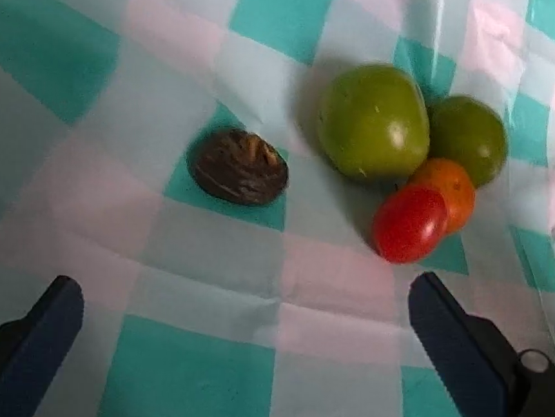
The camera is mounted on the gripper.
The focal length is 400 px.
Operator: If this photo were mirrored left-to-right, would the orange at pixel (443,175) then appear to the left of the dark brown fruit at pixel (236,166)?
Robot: yes
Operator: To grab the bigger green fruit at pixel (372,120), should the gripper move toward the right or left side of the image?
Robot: right
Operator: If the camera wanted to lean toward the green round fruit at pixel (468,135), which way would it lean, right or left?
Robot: right
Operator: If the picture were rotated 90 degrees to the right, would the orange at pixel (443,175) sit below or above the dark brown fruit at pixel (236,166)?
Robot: below
